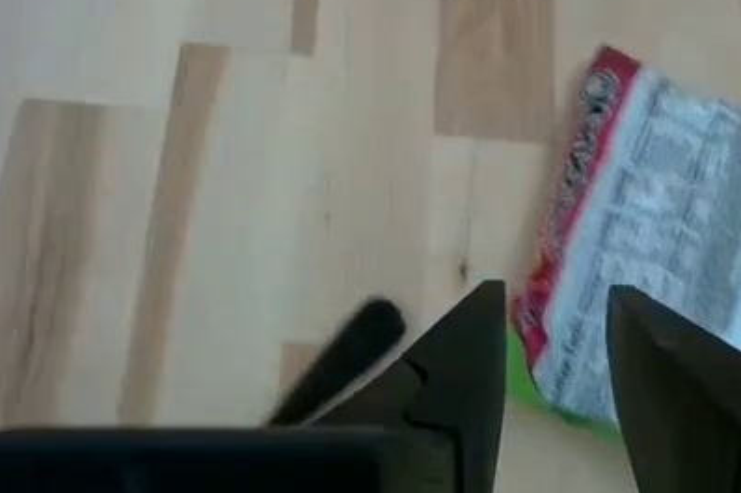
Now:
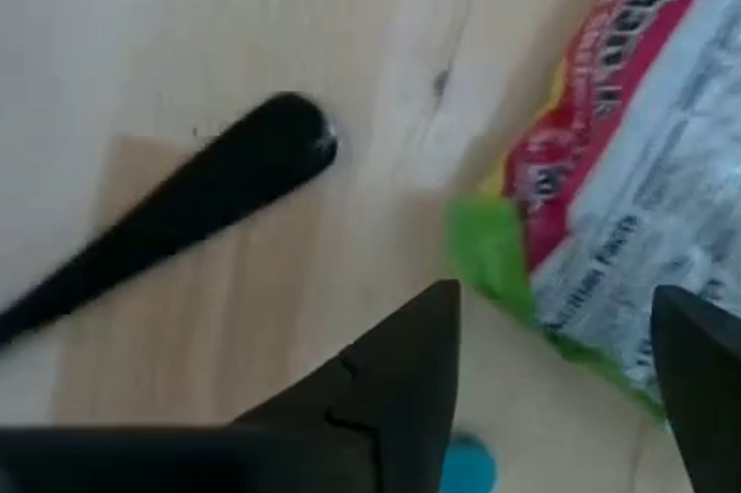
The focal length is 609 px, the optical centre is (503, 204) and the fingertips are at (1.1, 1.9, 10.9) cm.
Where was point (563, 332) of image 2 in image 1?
[560, 405]
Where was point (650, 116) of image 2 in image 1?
[580, 256]
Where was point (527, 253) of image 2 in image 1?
[527, 359]
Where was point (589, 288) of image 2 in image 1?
[566, 371]
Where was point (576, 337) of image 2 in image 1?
[570, 407]
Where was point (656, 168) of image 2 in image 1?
[587, 285]
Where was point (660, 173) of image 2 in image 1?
[590, 288]
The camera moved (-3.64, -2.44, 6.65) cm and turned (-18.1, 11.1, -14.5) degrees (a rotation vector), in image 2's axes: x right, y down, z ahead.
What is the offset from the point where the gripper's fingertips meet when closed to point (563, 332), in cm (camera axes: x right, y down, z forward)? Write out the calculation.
Match in image 1: (560, 405)
Lens distortion: small
With the camera's turn undone = (560, 405) rotated by (18.1, -11.1, 14.5) degrees = (416, 201)
Disparity in x = 416 - 563 = -147 px
Pixels from centre = 416 - 503 = -87 px
Depth = (focal length * move right - pixels from centre * move ahead) / disparity = (609 * (-3.64) - (-87) * 6.65) / (-147) = (-2216.76 - (-578.55)) / (-147) = -1638.21 / (-147) = 11.1 cm
Right of the camera = (x - centre x) * depth / focal length = (563 - 503) * 11.1 / 609 = 1.1 cm
Down from the camera = (y - centre y) * depth / focal length = (332 - 204) * 11.1 / 609 = 2.3 cm
Offset = (right, down, depth) - fingertips = (1.1, 2.3, 11.1) - (1.1, 1.9, 10.9) = (0.0, 0.4, 0.2) cm
Between the fingers? yes
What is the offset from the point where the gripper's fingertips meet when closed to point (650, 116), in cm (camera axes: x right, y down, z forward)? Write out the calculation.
Match in image 1: (580, 256)
Lens distortion: small
With the camera's turn undone = (580, 256) rotated by (18.1, -11.1, 14.5) degrees = (471, 66)
Disparity in x = 471 - 650 = -179 px
Pixels from centre = 471 - 503 = -32 px
Depth = (focal length * move right - pixels from centre * move ahead) / disparity = (609 * (-3.64) - (-32) * 6.65) / (-179) = (-2216.76 - (-212.8)) / (-179) = -2003.96 / (-179) = 11.2 cm
Right of the camera = (x - centre x) * depth / focal length = (650 - 503) * 11.2 / 609 = 2.7 cm
Down from the camera = (y - centre y) * depth / focal length = (116 - 204) * 11.2 / 609 = -1.6 cm
Offset = (right, down, depth) - fingertips = (2.7, -1.6, 11.2) - (1.1, 1.9, 10.9) = (1.6, -3.5, 0.3) cm
Between the fingers? no
